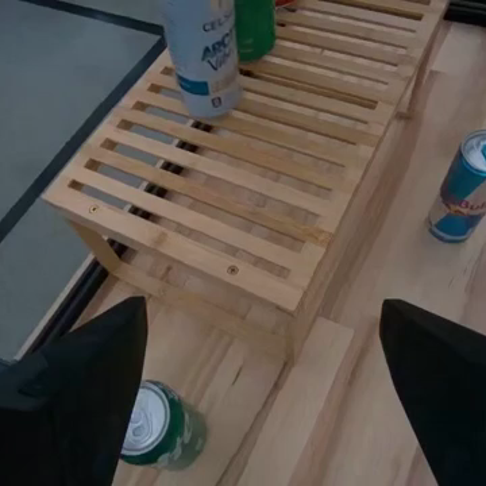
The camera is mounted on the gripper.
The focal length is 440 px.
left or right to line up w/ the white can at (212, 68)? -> Left
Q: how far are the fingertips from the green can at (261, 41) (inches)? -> 15.1 in
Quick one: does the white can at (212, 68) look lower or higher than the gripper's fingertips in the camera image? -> Higher
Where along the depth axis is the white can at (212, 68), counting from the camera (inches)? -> 13.6 in
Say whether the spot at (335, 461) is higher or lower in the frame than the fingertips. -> Lower
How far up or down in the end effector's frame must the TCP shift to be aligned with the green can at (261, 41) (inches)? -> Up by 3.9 in
